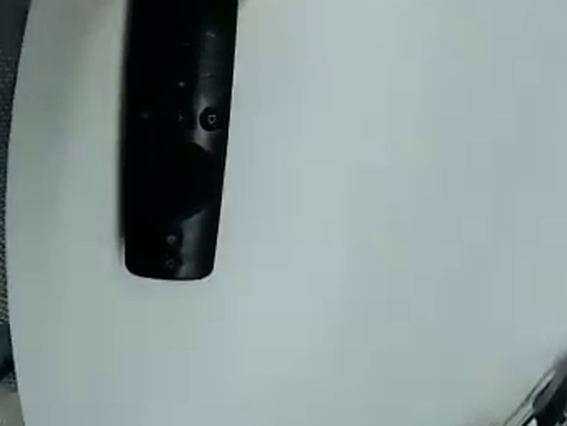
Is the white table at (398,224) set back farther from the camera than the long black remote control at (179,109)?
yes

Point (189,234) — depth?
121 millimeters

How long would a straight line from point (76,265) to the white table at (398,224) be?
158 millimeters

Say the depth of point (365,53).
137 millimeters

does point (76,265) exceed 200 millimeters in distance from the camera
no

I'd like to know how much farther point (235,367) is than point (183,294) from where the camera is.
27 millimeters

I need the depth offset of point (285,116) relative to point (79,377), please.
-24 millimeters

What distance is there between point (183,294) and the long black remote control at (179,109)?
90 millimeters

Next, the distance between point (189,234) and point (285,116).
60 millimeters

